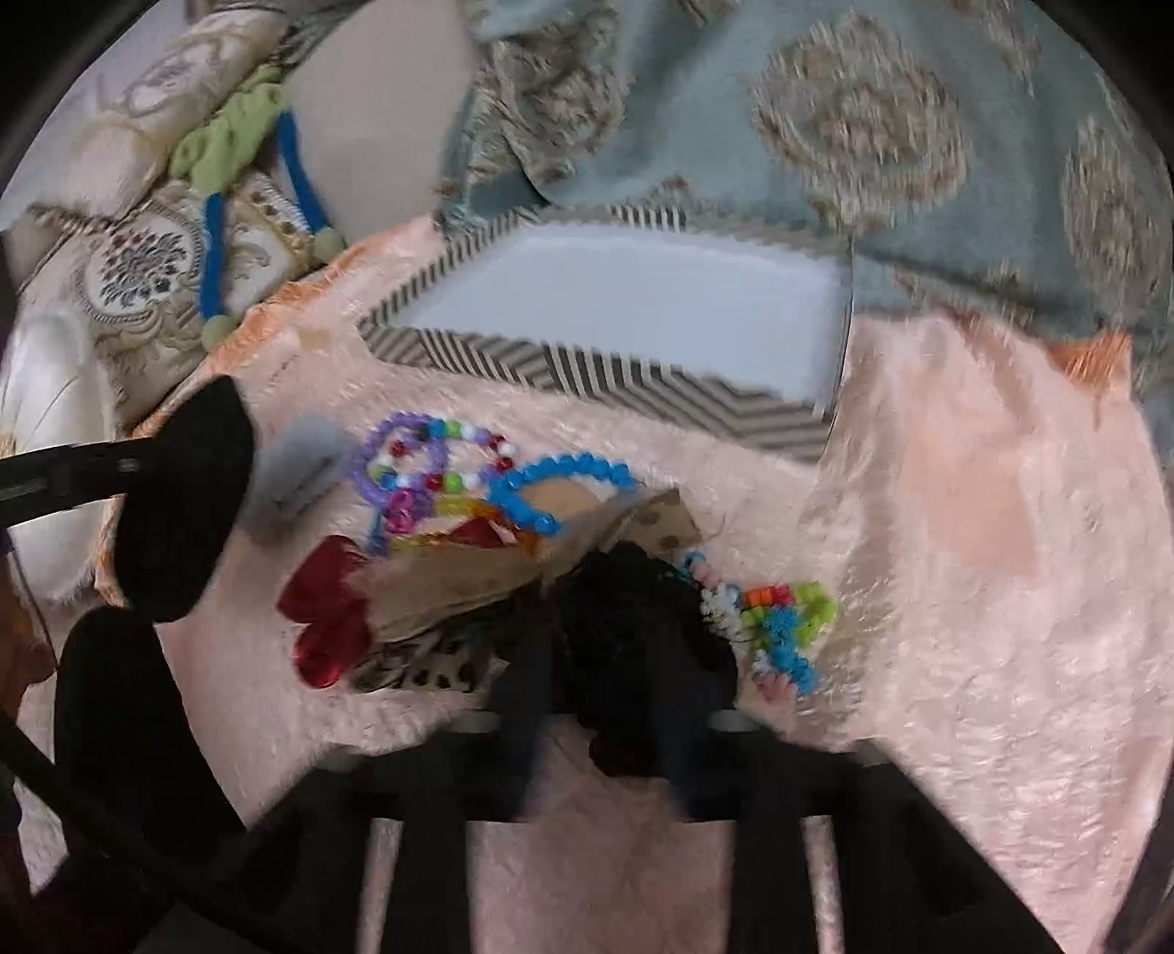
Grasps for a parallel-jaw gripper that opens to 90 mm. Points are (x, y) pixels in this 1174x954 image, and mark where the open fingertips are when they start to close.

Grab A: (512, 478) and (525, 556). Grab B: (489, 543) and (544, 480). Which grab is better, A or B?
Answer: B

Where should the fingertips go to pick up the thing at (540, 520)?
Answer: [[487, 534], [543, 488]]

